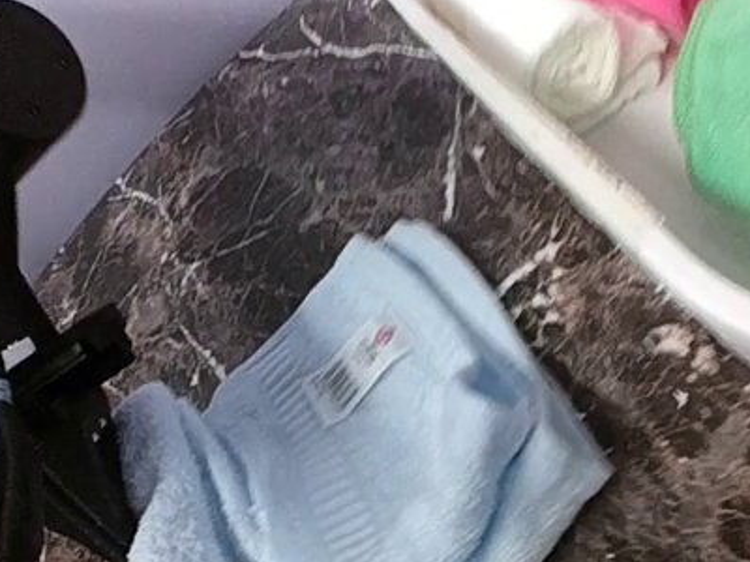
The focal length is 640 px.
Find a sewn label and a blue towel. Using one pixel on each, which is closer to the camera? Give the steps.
Sewn label: pixel (336, 390), depth ~ 25.5 cm
Blue towel: pixel (374, 484), depth ~ 22.2 cm
Depths: 22.2 < 25.5
Closer to the camera: blue towel
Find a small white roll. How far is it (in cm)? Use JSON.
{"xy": [582, 59], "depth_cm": 23.5}
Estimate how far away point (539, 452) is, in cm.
19.4
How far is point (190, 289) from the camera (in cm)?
37.6
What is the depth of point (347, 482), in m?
0.23
